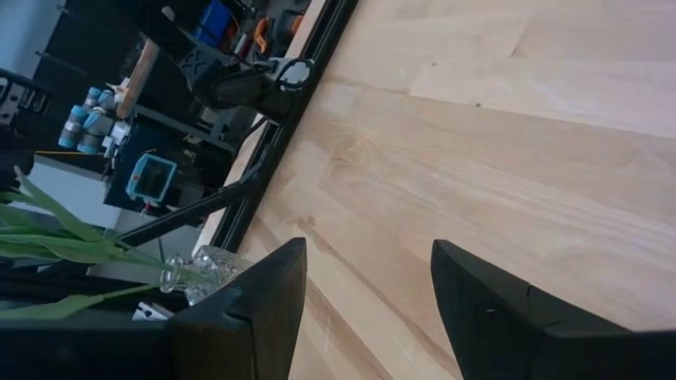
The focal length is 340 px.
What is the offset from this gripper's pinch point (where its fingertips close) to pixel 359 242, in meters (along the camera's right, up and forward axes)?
(0.010, -0.035, 0.249)

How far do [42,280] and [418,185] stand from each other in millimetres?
490

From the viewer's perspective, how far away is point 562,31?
263mm

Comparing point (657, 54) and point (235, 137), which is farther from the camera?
point (235, 137)

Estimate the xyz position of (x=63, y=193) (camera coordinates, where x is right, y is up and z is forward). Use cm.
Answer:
(-361.1, -2.7, 441.9)

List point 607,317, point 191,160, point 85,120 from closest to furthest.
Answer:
point 607,317
point 85,120
point 191,160

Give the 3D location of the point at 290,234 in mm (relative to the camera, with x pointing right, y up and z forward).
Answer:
(-66, -59, 463)

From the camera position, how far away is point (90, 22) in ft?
11.878

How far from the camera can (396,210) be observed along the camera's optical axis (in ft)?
1.095

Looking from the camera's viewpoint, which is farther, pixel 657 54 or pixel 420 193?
pixel 420 193

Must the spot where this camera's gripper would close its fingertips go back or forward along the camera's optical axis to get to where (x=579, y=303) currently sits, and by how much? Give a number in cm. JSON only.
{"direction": "forward", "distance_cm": 9.2}

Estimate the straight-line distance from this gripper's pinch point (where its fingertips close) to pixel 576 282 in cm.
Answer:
16.9

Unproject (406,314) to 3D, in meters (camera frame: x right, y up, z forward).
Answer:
(0.056, -0.104, 0.289)

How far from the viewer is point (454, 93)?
0.324 metres

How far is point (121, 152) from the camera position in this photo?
224.7 centimetres

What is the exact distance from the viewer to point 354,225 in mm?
372

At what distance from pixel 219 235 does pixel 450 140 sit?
43.9cm

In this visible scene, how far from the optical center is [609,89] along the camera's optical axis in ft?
0.739

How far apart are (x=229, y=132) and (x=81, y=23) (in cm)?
231.0

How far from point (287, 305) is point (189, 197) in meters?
2.816

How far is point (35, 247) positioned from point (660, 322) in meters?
0.446

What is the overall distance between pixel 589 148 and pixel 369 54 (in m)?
0.308

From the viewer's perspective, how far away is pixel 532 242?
23.2 cm

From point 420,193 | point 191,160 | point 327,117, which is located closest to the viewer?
point 420,193

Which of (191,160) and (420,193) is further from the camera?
(191,160)

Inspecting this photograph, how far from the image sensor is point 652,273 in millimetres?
182

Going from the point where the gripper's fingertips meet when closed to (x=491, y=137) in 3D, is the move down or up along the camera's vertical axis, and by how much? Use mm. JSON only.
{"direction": "up", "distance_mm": 63}
